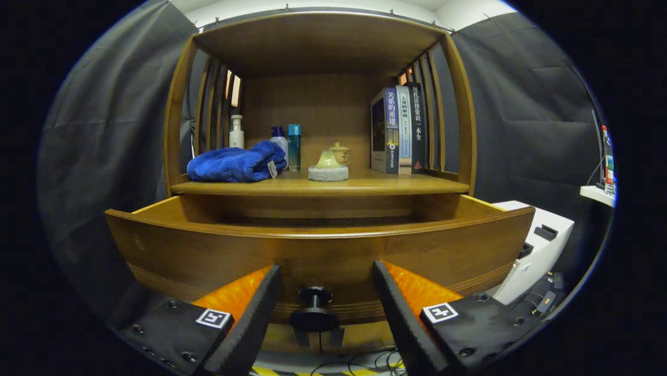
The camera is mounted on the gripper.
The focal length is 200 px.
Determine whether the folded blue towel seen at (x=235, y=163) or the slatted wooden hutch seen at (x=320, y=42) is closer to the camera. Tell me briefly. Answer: The folded blue towel is closest.
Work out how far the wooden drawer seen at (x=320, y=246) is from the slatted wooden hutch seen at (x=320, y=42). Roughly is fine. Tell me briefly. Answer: Straight line: 54 cm.
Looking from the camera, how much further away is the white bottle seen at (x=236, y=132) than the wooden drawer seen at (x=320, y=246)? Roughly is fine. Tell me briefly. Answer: 37 cm.
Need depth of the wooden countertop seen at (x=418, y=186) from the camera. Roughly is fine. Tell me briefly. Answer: The depth is 32 cm.
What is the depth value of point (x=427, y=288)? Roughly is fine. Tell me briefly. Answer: Looks like 10 cm.
